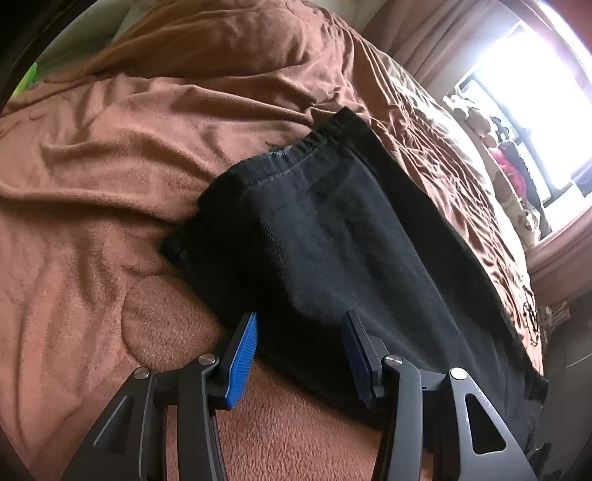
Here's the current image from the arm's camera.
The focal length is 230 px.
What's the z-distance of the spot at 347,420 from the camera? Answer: about 0.109 metres
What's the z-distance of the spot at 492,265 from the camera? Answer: about 0.341 metres
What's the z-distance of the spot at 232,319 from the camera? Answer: about 0.110 metres
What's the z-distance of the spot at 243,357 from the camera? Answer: about 0.084 metres
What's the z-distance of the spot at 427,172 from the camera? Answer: about 0.354 metres
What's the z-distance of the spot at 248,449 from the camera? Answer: about 0.080 metres
